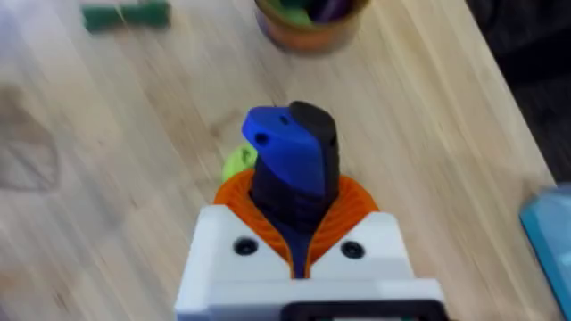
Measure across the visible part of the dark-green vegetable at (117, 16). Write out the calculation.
True span ≈ 10.3 cm
Edge pixels: (84, 18), (169, 13)
Span in the image = √((169 − 84)² + (18 − 13)²) = 85 px
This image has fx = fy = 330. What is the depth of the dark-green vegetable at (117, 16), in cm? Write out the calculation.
Depth = focal length × true span / span in the image = 330 × 10.3 / 85 = 40.0 cm
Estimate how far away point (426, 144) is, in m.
0.49
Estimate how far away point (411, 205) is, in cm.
48.2
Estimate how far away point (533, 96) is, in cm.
142.1
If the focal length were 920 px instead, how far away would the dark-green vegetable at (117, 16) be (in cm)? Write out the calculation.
Depth = focal length × true span / span in the image = 920 × 10.3 / 85 = 111.5 cm
